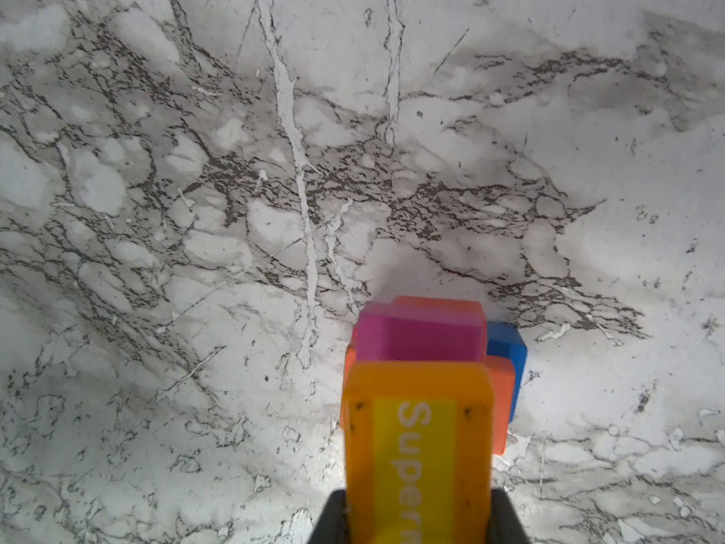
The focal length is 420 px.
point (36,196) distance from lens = 0.23 m
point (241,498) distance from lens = 0.22 m
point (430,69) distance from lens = 0.18 m
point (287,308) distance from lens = 0.20 m
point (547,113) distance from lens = 0.17 m
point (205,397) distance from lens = 0.22 m
